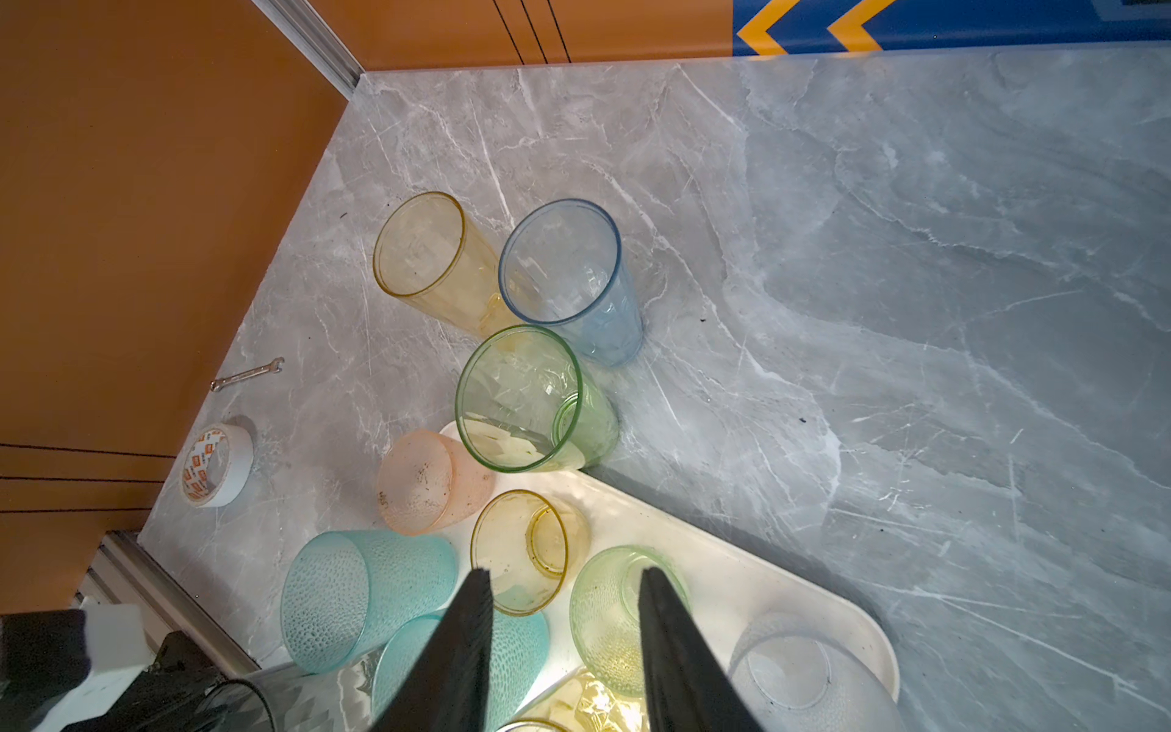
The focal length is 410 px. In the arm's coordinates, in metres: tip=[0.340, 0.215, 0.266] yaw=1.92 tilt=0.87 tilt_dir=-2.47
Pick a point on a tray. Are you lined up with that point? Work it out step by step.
Tray: at (738, 585)
Going straight down, the gripper lands at: (681, 533)
Offset right in the image ~ 0.036 m
Offset up in the image ~ -0.033 m
Image right, in the arm's axes = (cos(yaw), sin(yaw)) = (cos(1.92), sin(1.92)) = (-0.342, 0.940)
Image up, in the arm's axes = (-sin(yaw), cos(yaw)) = (-0.940, -0.342)
Move = offset right * image right + offset up * image up = 0.036 * (-0.342, 0.940) + (-0.033) * (-0.940, -0.342) = (0.019, 0.045) m
New position = tip + move = (0.340, 0.215) + (0.019, 0.045) = (0.359, 0.260) m
Distance to move = sqrt(0.019**2 + 0.045**2) = 0.049 m
Lined up (within 0.02 m)? 0.049 >= 0.02, so no
